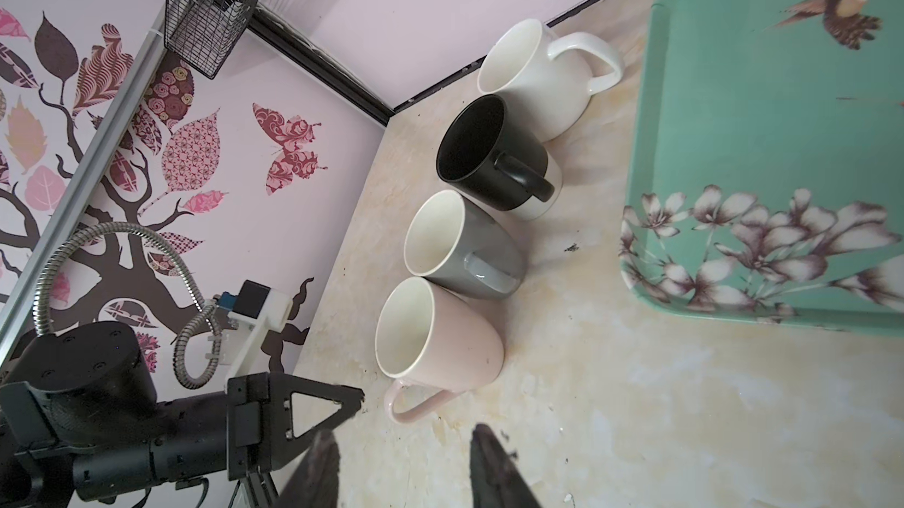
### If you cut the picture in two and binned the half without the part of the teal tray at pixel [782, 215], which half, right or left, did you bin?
left

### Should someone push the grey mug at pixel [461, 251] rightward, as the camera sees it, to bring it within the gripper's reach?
no

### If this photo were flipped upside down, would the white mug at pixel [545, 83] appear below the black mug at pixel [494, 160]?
yes

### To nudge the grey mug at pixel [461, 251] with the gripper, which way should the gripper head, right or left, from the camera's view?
right

